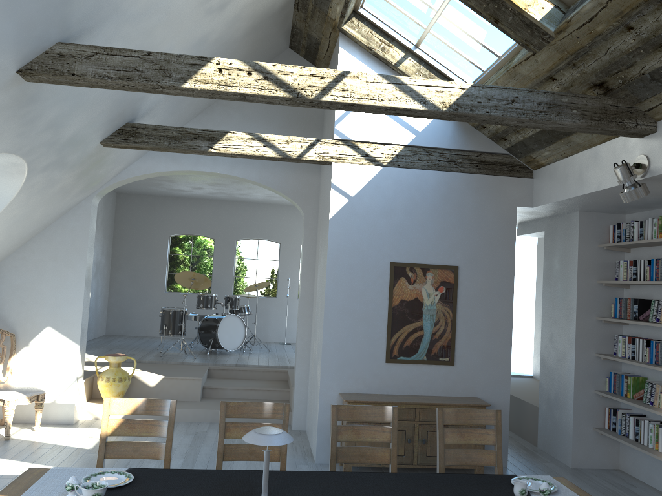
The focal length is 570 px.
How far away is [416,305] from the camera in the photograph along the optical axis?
601 centimetres

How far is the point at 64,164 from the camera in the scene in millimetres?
5602

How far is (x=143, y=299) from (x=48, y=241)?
5.23 metres

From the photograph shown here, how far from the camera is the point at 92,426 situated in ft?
22.0

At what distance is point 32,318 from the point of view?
6.75 meters

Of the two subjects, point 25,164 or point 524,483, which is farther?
point 25,164

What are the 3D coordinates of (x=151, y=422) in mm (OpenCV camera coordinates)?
(-1177, 1143, 3760)

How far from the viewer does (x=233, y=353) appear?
996 centimetres

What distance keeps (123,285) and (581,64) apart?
10016 mm

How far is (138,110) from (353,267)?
105 inches

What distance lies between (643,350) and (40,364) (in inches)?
260

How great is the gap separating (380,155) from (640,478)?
13.9 ft

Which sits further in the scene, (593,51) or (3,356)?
(3,356)

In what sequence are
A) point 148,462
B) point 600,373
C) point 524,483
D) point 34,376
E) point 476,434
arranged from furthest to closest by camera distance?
1. point 34,376
2. point 600,373
3. point 148,462
4. point 476,434
5. point 524,483

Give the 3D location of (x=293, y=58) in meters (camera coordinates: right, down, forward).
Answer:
(-0.48, -2.41, 7.29)

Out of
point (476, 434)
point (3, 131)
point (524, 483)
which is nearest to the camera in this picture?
point (524, 483)

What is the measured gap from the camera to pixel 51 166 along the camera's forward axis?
17.8 ft

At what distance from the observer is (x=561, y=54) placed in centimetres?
428

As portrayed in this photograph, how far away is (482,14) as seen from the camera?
4.41 m

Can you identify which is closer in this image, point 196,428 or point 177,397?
point 196,428

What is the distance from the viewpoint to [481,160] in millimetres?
6208

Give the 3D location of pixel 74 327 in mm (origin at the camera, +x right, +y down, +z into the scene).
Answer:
(-3040, 947, 6799)

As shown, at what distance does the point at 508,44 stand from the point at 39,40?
3.74m
